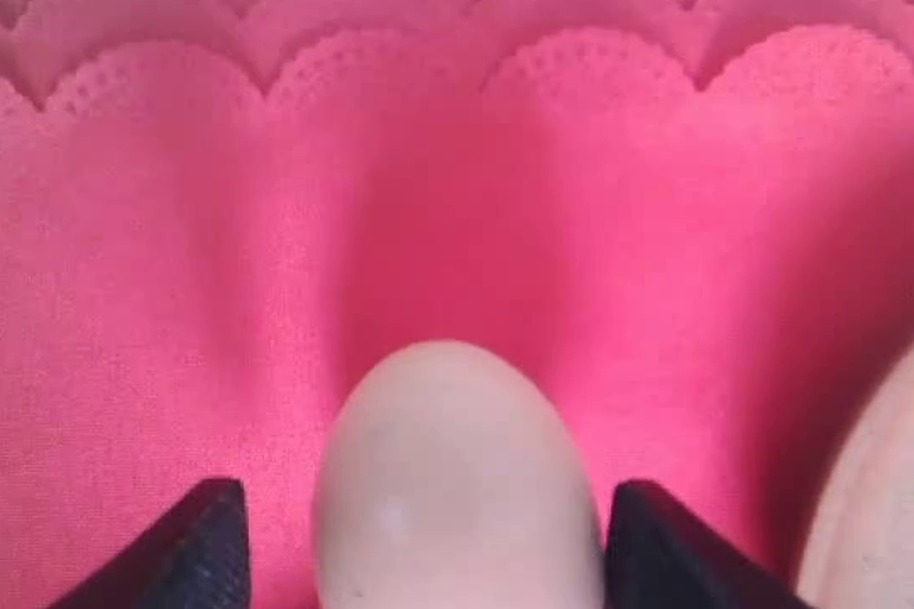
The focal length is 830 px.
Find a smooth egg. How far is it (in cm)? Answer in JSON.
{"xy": [456, 542], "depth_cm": 10.4}
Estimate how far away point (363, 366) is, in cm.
14.1
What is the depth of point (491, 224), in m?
0.141
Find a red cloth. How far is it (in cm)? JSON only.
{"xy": [576, 154], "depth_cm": 14.2}
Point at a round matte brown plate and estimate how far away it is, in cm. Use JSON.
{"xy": [886, 567], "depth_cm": 13.4}
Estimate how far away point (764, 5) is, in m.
0.144
